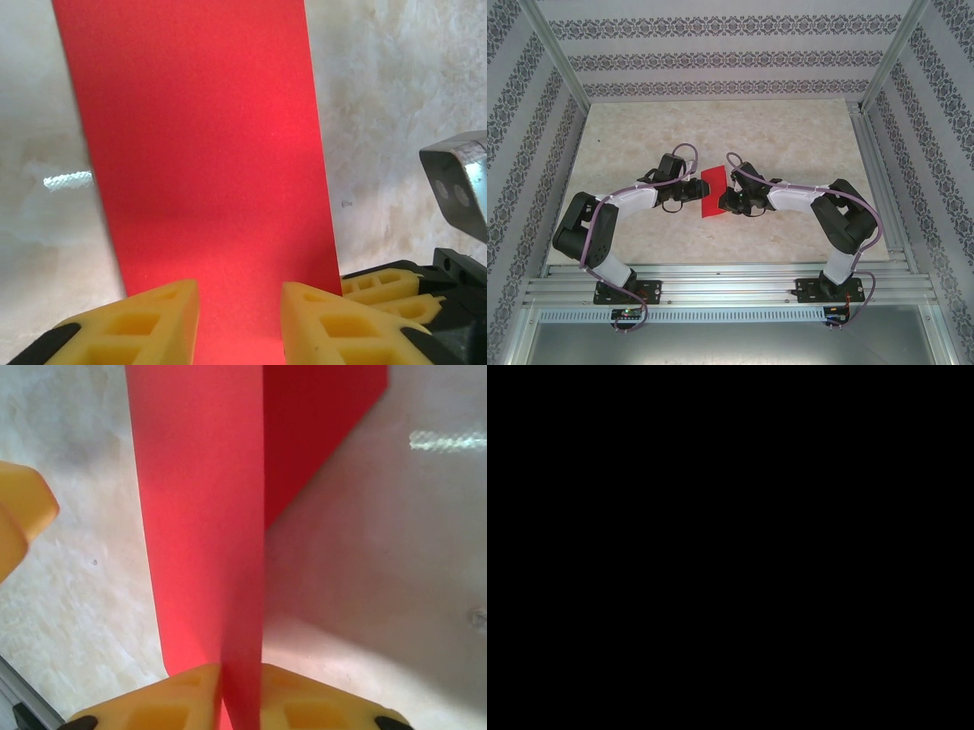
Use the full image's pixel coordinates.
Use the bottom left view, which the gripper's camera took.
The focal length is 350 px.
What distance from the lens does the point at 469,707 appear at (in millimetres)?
85

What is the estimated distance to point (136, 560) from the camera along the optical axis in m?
0.162

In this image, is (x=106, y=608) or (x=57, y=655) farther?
(x=57, y=655)

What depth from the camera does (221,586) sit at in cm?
8.8

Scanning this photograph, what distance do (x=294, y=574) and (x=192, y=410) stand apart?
55 millimetres

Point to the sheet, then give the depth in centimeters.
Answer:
(200, 508), 9.3 centimeters

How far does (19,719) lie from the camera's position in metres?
0.378

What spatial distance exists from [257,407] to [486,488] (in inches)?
1.96

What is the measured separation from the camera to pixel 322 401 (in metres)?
0.083

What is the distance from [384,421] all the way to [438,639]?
54 millimetres

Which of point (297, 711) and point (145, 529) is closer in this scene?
point (297, 711)

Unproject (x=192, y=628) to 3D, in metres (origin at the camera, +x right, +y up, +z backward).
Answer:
(-0.017, -0.027, -0.116)

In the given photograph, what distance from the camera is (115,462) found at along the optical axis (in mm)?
152

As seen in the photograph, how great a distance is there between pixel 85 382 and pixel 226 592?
4.88 inches

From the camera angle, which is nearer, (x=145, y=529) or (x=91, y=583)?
(x=145, y=529)

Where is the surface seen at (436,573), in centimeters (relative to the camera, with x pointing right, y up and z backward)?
(4.5, -0.6, -8.2)

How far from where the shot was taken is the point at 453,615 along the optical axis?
0.082 metres

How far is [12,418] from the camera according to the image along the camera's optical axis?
20.7 cm
